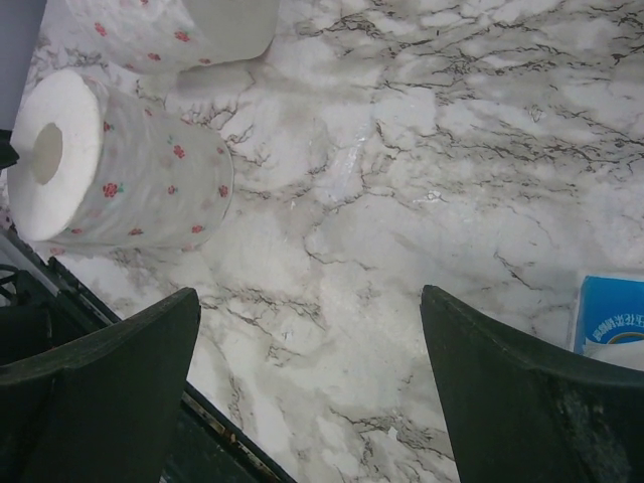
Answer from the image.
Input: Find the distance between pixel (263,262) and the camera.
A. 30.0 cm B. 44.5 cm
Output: A
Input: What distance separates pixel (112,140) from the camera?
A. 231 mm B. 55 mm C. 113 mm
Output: A
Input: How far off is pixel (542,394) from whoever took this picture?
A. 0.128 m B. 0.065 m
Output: B
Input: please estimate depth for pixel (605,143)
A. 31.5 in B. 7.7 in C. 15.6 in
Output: B
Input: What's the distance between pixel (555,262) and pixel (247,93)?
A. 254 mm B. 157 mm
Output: A
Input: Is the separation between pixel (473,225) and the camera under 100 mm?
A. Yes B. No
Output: B
